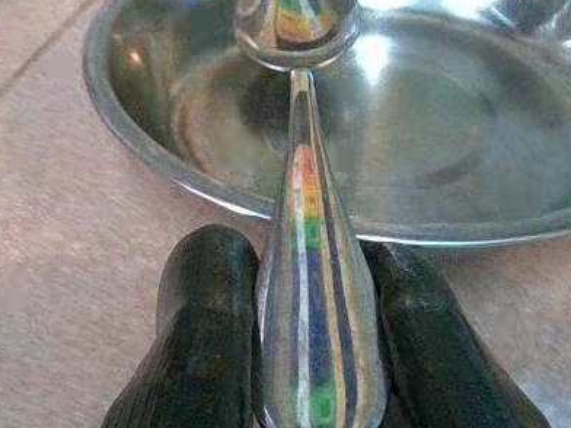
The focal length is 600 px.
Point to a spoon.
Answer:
(308, 226)

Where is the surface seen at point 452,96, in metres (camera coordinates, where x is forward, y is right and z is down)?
(0.194, 0.054, -0.038)

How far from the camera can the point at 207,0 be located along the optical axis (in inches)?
7.45

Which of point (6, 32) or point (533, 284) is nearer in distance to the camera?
point (533, 284)

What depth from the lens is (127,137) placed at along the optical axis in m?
0.133

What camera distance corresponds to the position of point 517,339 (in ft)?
0.448

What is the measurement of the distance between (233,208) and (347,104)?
8.1cm

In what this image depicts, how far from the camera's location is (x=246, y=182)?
0.167 meters

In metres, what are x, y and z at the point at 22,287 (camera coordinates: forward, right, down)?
(0.151, -0.070, 0.020)

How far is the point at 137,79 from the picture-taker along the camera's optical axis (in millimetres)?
164

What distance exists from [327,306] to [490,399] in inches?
0.95

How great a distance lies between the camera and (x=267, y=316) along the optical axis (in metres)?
0.079

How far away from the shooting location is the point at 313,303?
3.11 inches

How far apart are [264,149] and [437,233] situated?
69mm

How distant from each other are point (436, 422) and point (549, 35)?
0.171 m

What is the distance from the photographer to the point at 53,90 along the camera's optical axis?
8.30 inches

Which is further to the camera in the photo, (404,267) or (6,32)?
(6,32)

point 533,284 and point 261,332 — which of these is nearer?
point 261,332
